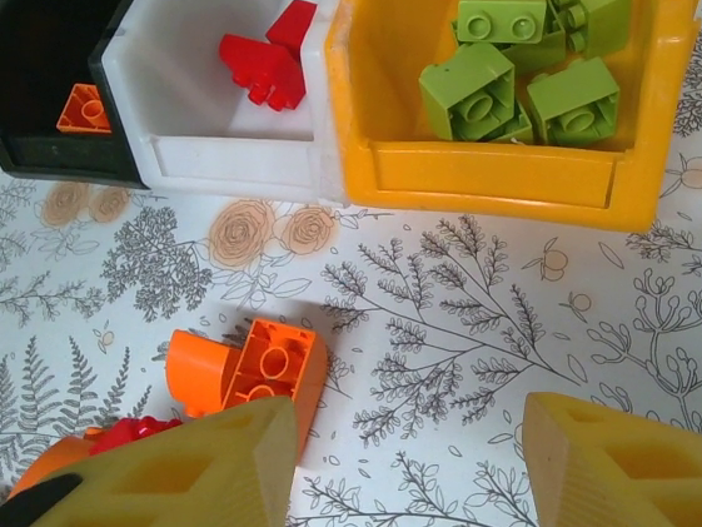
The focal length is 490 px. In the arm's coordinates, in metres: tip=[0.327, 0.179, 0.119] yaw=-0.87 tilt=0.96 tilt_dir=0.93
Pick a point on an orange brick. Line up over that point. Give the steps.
Orange brick: pixel (257, 369)
Going straight down, the gripper lands at: (497, 448)
Gap right in the image ≈ -0.095 m
Gap up in the image ≈ 0.033 m
Image right, in the arm's axes = (cos(yaw), sin(yaw)) = (cos(-0.87), sin(-0.87)) = (0.645, -0.764)
Image up, in the arm's axes = (-sin(yaw), cos(yaw)) = (0.764, 0.645)
Move = gap right × image right + gap up × image up = -0.095 × (0.645, -0.764) + 0.033 × (0.764, 0.645) = (-0.036, 0.094) m
Target = tip + move = (0.327, 0.179) + (-0.036, 0.094) = (0.291, 0.273) m
Distance to move = √((-0.036)² + 0.094²) = 0.101 m
Lined up before moving (within 0.02 m)? 0.101 ≥ 0.02, so no
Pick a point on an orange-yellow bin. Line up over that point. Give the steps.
Orange-yellow bin: pixel (488, 175)
Going straight down, the gripper lands at: (497, 448)
Gap right in the image ≈ 0.013 m
Gap up in the image ≈ 0.090 m
Image right, in the arm's axes = (cos(yaw), sin(yaw)) = (cos(-0.87), sin(-0.87)) = (0.645, -0.764)
Image up, in the arm's axes = (-sin(yaw), cos(yaw)) = (0.764, 0.645)
Move = gap right × image right + gap up × image up = 0.013 × (0.645, -0.764) + 0.090 × (0.764, 0.645) = (0.077, 0.048) m
Target = tip + move = (0.327, 0.179) + (0.077, 0.048) = (0.404, 0.227) m
Distance to move = √(0.077² + 0.048²) = 0.091 m
Lined up before moving (within 0.02 m)? 0.091 ≥ 0.02, so no
